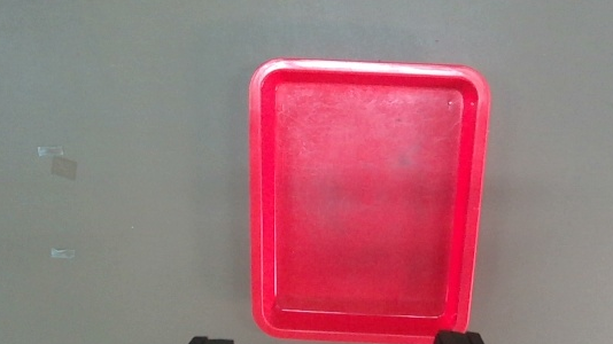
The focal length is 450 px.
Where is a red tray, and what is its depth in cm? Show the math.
Position in the image: (367, 149)
Opposite edges: (360, 341), (370, 63)
Span in the image = √((370 - 360)² + (341 - 63)²) = 278 px
Actual span ≈ 32.9 cm
Depth = focal length × actual span / span in the image = 450 × 32.9 / 278 = 53.3 cm
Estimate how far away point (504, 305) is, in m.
0.563
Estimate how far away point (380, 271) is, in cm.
55.7
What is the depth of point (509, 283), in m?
0.557
